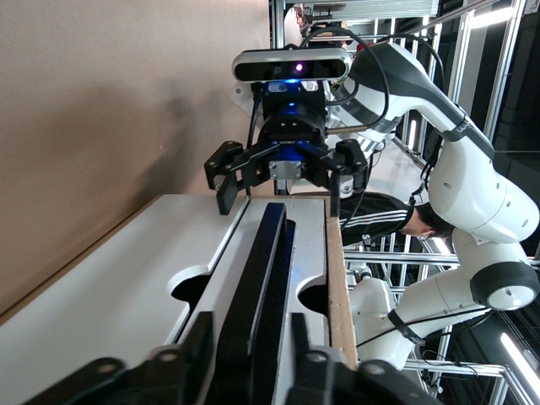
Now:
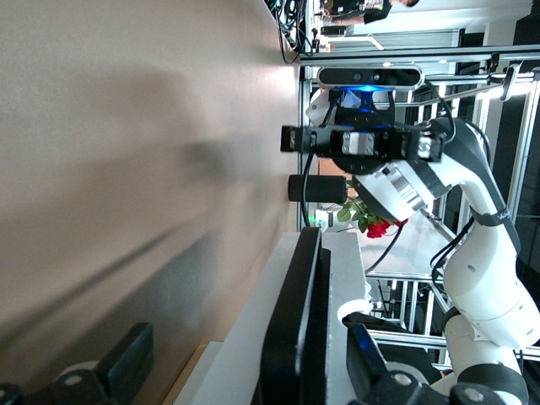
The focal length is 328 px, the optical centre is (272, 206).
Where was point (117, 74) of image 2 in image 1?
out of view
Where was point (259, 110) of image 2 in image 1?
out of view
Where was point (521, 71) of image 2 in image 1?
out of view
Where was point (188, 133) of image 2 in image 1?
out of view
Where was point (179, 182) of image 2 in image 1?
out of view
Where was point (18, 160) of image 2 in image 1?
out of view
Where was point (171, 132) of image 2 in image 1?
out of view
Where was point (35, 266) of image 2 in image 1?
out of view
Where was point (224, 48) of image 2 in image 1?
out of view
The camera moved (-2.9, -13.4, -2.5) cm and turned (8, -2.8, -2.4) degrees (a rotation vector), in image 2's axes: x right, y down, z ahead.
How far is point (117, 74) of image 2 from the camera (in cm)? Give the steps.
In image 1: out of view, so can't triangulate
Estimated depth ≈ 23.8 cm
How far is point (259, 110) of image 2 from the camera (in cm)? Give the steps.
In image 1: out of view, so can't triangulate
Estimated depth ≈ 68.3 cm
